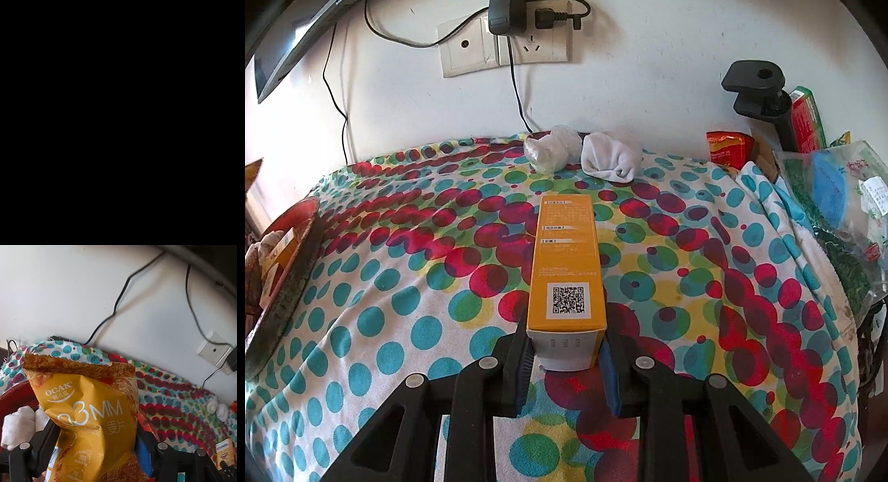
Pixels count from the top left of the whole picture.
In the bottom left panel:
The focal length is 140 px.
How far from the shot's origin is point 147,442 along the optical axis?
7.8cm

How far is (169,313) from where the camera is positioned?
1.013 feet

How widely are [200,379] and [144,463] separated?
1.446ft

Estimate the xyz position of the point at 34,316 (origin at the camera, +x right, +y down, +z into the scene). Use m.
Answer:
(-0.241, -0.151, 0.347)

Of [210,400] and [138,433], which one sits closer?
[138,433]

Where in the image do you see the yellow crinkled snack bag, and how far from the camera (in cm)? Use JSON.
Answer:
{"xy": [93, 428], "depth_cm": 7.5}

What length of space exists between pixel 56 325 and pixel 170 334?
12.37 inches

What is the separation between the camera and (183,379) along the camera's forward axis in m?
0.42

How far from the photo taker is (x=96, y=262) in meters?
0.25

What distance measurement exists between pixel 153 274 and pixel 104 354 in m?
0.23

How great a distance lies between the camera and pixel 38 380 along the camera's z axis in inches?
3.12

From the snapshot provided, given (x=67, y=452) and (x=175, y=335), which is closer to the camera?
(x=67, y=452)

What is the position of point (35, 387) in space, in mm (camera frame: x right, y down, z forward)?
(-54, 15, 79)

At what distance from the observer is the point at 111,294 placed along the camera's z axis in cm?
30.0

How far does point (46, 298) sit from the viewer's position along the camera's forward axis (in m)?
0.31

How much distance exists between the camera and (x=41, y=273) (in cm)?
26.5

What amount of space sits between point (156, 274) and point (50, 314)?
29.2 cm

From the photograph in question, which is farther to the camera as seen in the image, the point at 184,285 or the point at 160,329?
the point at 160,329
